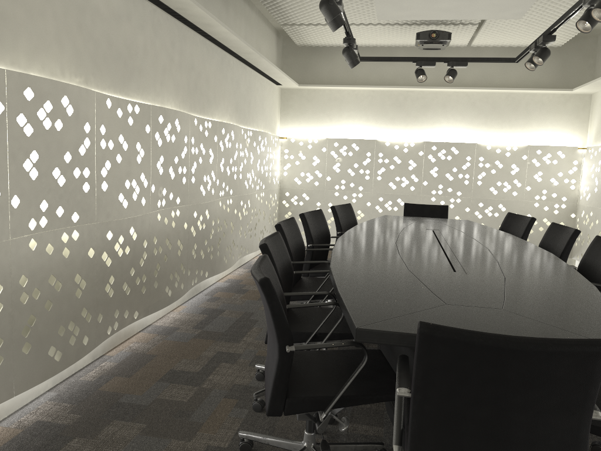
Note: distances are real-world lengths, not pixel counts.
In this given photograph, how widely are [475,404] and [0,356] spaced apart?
1867 millimetres

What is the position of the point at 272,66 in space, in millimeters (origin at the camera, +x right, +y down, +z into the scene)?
(-275, -1565, 5131)

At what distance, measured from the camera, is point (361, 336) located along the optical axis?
1.46 m

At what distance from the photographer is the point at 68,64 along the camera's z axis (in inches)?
95.8

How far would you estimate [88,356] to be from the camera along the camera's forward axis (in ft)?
9.03

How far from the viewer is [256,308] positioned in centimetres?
391

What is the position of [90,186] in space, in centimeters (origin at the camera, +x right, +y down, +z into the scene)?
(-104, -19, 256)

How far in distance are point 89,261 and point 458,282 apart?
1.76 m

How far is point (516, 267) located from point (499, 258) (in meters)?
0.24

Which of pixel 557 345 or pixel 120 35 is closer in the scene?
pixel 557 345

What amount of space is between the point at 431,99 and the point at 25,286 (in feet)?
17.5

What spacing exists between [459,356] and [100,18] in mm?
2431

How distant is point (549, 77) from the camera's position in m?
6.11

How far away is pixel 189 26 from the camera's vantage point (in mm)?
3686

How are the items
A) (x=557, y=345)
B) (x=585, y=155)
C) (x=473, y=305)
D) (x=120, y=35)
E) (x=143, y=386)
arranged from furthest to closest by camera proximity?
(x=585, y=155)
(x=120, y=35)
(x=143, y=386)
(x=473, y=305)
(x=557, y=345)

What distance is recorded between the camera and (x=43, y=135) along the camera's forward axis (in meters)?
2.19

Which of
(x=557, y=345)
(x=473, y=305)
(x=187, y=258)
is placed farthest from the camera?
(x=187, y=258)

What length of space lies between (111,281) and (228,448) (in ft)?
4.36

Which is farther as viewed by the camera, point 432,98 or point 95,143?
point 432,98

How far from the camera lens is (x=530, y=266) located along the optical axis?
2495 millimetres

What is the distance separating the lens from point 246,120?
5.30 meters

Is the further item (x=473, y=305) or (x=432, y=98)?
(x=432, y=98)

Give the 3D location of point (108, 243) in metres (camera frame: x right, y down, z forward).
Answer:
(-1.01, 0.09, 2.74)
